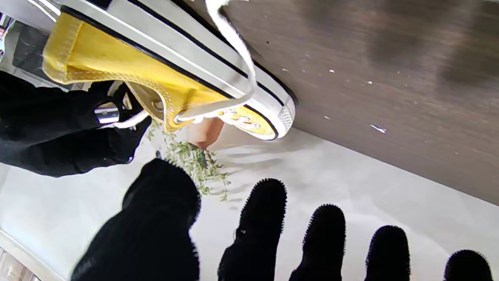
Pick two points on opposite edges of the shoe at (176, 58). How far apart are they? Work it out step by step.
Real span ≈ 18.8 cm
Opposite edges: (61, 8), (294, 111)
Span in the image = √((294 - 61)² + (111 - 8)²) = 255 px
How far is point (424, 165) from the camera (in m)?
0.40
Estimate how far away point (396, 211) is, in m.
0.51
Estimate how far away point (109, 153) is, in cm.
24.4
